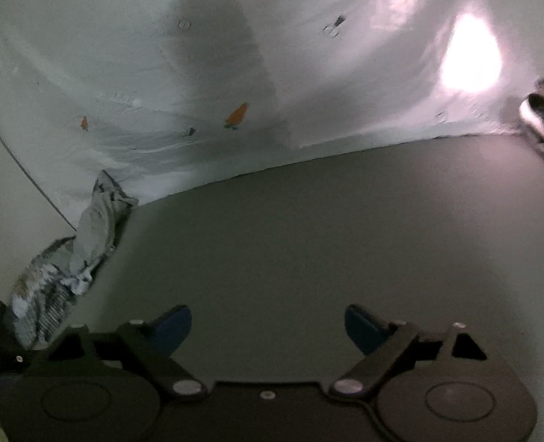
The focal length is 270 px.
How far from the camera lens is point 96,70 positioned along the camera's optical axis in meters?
0.510

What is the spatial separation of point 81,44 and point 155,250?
56.9 cm

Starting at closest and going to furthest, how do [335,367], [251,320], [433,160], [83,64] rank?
[335,367], [251,320], [433,160], [83,64]

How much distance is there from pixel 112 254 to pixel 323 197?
0.503 metres

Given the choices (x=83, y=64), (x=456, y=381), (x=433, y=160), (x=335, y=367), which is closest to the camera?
(x=456, y=381)

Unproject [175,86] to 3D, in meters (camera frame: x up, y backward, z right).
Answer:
(0.298, -0.528, -0.208)

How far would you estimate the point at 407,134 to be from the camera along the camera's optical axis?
1.591ft

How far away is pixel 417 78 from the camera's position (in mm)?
429

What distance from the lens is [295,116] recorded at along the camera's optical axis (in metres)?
0.537

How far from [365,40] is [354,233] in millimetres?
363

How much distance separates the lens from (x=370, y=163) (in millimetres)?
453

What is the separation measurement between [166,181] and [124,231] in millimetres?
176

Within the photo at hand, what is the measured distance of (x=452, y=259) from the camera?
0.838 feet

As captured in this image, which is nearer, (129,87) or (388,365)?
(388,365)

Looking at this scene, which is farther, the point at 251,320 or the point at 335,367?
the point at 251,320

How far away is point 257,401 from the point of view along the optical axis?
0.050m

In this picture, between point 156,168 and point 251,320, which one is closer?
point 251,320

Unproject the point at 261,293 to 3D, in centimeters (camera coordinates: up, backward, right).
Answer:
(-8.7, -32.3, -1.2)

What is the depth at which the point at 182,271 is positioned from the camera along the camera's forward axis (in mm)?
428

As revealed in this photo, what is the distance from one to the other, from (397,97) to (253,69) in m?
0.287

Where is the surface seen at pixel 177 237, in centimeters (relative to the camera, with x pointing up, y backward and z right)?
(-3.0, -51.4, -18.3)

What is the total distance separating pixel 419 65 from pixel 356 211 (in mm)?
334

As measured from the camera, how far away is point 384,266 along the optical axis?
285 millimetres
